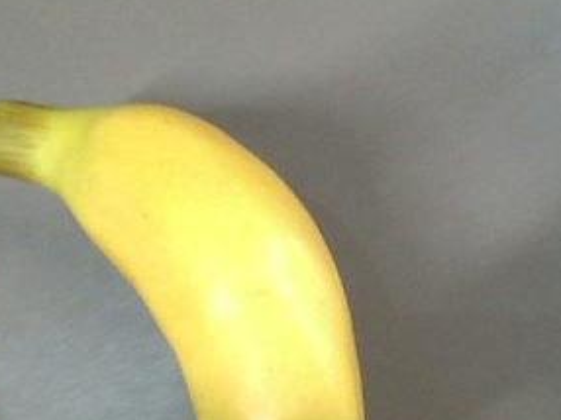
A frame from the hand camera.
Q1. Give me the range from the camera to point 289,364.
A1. Maybe 14.4 cm.

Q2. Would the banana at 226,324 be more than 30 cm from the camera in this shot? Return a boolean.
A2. False

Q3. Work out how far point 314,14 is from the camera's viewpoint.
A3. Close to 22.6 cm.

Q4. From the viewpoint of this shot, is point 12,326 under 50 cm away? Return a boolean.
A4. True

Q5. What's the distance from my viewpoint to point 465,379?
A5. I'd say 21.7 cm.

